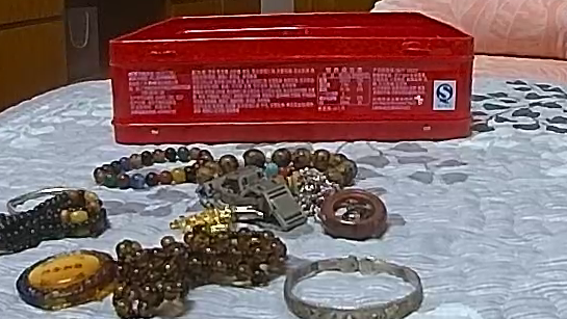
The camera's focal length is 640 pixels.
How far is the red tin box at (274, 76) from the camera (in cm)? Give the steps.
Actual span ≈ 23.7 cm
Endpoints: (113, 79), (471, 74)
Span in pixels = sqrt((471 - 113)^2 + (79 - 74)^2) = 358 px
Depth = focal length * actual span / span in pixels = 640 * 23.7 / 358 = 42.4 cm
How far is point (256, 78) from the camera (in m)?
0.403
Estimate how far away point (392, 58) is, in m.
0.410
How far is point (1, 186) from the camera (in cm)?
31.9
